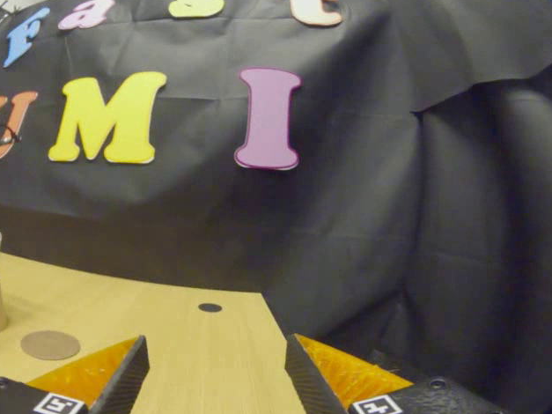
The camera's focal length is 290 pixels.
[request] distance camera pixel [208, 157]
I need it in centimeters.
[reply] 70.1 centimeters
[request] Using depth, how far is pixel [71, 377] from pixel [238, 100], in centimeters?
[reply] 75.6 centimeters
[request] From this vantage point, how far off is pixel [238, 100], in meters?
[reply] 0.710 meters
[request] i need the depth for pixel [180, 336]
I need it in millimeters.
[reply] 444 millimeters
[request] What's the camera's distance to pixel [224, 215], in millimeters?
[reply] 715 millimeters
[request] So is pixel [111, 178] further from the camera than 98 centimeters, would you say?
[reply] no
